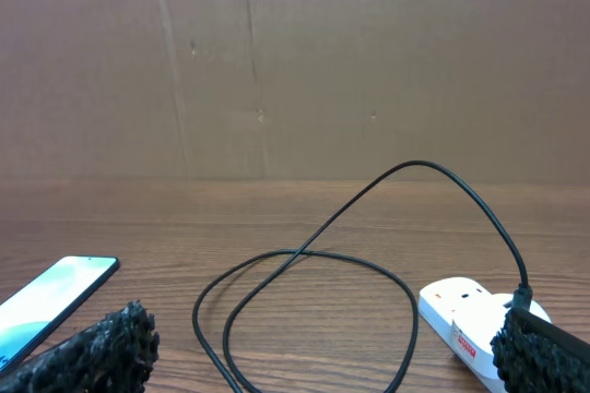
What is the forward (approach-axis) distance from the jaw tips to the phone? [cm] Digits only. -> 18.1
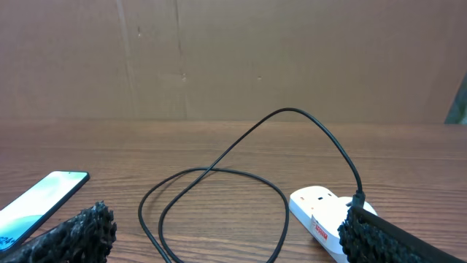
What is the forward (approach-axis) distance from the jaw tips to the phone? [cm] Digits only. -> 18.8
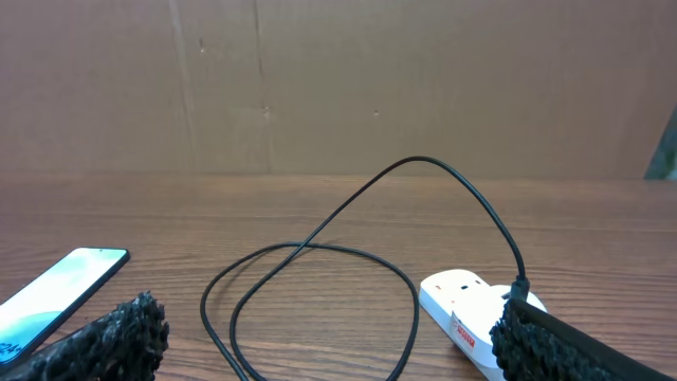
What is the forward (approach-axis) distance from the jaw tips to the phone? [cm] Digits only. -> 18.6
